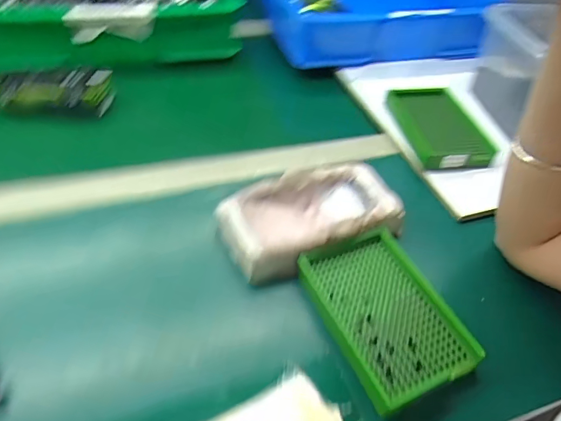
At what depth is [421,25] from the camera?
0.615 meters

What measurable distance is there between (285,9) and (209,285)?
56.8 cm

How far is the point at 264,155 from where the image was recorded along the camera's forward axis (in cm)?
49.6

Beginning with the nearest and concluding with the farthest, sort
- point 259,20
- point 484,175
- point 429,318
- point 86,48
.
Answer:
point 429,318
point 484,175
point 86,48
point 259,20

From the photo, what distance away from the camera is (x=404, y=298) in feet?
1.194

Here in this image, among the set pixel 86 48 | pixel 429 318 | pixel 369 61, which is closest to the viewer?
pixel 429 318

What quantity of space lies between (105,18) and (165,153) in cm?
24.4

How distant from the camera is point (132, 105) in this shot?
2.151 ft

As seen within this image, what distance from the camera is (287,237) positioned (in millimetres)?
379

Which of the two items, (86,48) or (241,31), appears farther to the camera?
(241,31)

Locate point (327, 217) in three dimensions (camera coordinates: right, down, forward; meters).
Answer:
(0.045, 0.007, 0.414)

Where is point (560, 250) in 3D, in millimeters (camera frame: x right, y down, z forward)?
(233, 33, 354)

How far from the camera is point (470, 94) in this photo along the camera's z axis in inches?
23.64

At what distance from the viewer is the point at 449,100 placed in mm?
578

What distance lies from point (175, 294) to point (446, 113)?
64.4cm

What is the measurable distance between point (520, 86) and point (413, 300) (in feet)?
1.319

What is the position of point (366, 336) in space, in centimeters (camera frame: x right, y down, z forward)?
(6.7, 9.8, 33.7)

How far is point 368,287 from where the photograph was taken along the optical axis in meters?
0.372

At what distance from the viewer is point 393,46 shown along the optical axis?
25.15 inches

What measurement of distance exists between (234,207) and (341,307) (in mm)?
129

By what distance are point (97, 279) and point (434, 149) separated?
66.5 centimetres

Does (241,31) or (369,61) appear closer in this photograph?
(369,61)
